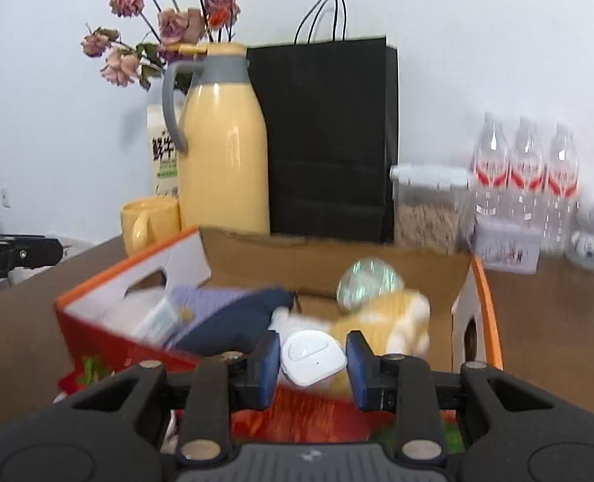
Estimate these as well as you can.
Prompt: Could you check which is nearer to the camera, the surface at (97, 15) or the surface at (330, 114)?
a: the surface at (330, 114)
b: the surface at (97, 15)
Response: a: the surface at (330, 114)

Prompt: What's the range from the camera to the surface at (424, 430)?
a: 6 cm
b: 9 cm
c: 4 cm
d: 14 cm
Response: a: 6 cm

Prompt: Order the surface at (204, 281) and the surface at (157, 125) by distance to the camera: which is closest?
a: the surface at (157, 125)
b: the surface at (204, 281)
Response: b: the surface at (204, 281)

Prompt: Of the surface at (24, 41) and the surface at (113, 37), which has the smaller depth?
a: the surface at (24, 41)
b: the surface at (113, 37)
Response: b: the surface at (113, 37)

